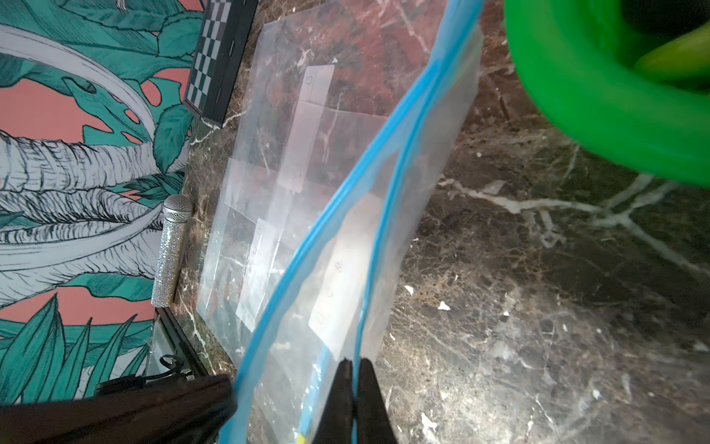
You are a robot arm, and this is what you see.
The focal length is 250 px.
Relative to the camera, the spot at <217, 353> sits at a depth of 40 centimeters.
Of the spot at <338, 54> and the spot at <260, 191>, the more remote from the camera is the spot at <260, 191>.
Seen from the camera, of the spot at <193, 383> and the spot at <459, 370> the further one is the spot at <459, 370>.
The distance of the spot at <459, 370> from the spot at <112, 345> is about 79 centimeters.
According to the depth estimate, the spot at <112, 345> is 59 centimeters from the camera.
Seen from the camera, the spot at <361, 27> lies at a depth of 25 centimeters.
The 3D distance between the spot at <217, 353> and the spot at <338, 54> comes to 43 centimeters.
